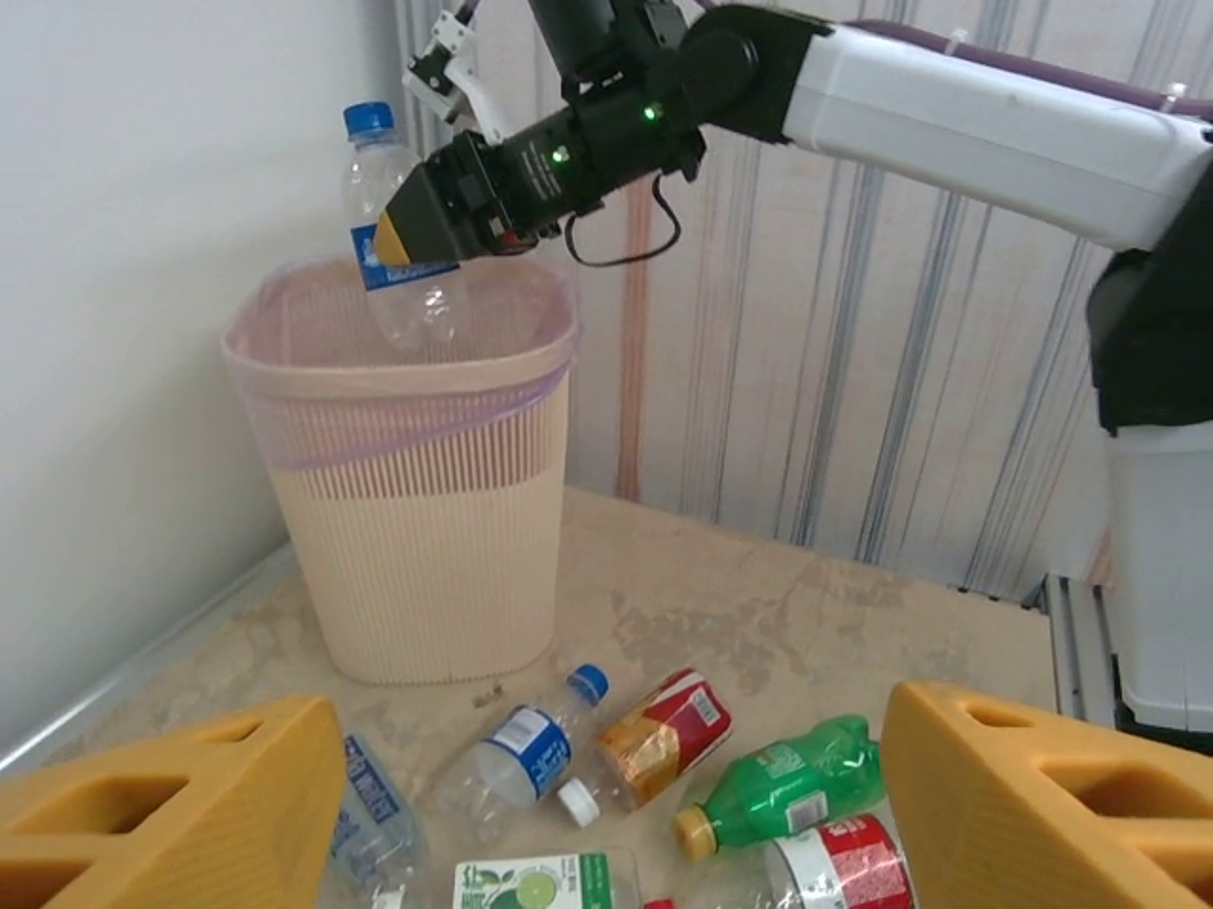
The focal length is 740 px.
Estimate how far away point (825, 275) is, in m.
0.728
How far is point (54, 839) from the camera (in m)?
0.061
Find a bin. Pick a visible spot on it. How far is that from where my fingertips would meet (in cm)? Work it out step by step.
Where the fingertips would meet: pixel (605, 719), depth ≈ 9.4 cm
Bin: pixel (427, 512), depth ≈ 52.6 cm
Forward = object depth - fingertip depth = 52.6 - 9.4 = 43.2 cm
Right of the fingertips ≈ -12.3 cm
Down from the fingertips ≈ 1.0 cm
Distance = √(forward² + right² + down²) = √(43.2² + (-12.3)² + 1.0²) = 44.9 cm
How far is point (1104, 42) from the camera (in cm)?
56.8
